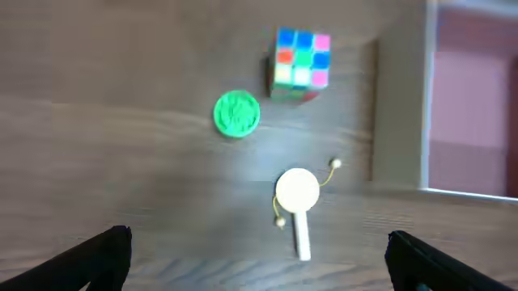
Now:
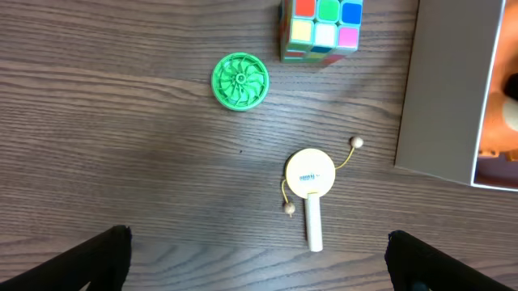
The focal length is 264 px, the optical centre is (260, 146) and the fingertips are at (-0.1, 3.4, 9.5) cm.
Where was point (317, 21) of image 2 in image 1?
[295, 66]
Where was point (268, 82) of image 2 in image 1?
[259, 114]
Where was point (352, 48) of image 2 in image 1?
[323, 86]
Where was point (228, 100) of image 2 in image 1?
[226, 129]
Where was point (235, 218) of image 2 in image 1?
[232, 232]
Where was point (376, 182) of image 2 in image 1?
[355, 197]
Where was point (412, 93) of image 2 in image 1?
[380, 122]
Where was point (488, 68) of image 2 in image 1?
[422, 104]
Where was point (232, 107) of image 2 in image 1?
[230, 135]
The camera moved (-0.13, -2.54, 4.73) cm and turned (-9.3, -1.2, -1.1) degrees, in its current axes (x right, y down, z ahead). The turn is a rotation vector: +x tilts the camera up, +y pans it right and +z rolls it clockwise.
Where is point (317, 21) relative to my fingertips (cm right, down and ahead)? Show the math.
Match in image 1: (295, 66)
Lens distortion: small
With the camera's turn undone = (295, 66) rotated by (9.3, 1.2, 1.1) degrees = (305, 17)
Parallax in x = 305 - 317 = -12 px
Pixels from centre = 305 - 260 = 45 px
Depth = (focal length * move right - pixels from centre * move ahead) / parallax = (264 * (-0.13) - 45 * 4.73) / (-12) = (-34.32 - 212.85) / (-12) = -247.17 / (-12) = 20.6 cm
Right of the camera ~ 4.5 cm
Down from the camera ~ -9.9 cm
From the fingertips = (right, down, depth) - fingertips = (4.5, -9.9, 20.6) - (-0.1, 3.4, 9.5) = (4.6, -13.3, 11.1) cm
If I closed now, would that point be between the fingertips? no
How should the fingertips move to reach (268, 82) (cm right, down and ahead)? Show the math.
Match in image 1: (259, 114)
Lens distortion: small
With the camera's turn undone = (259, 114) rotated by (9.3, 1.2, 1.1) degrees = (266, 69)
Parallax in y = 69 - 82 = -13 px
Pixels from centre = 69 - 146 = -77 px
Depth = (focal length * move down - pixels from centre * move ahead) / parallax = (264 * (-2.54) - (-77) * 4.73) / (-13) = (-670.56 - (-364.21)) / (-13) = -306.35 / (-13) = 23.6 cm
Right of the camera = (x - centre x) * depth / focal length = (268 - 260) * 23.6 / 264 = 0.7 cm
Down from the camera = (y - centre y) * depth / focal length = (82 - 146) * 23.6 / 264 = -5.7 cm
From the fingertips = (right, down, depth) - fingertips = (0.7, -5.7, 23.6) - (-0.1, 3.4, 9.5) = (0.8, -9.1, 14.1) cm
If I closed now, would that point be between the fingertips? no
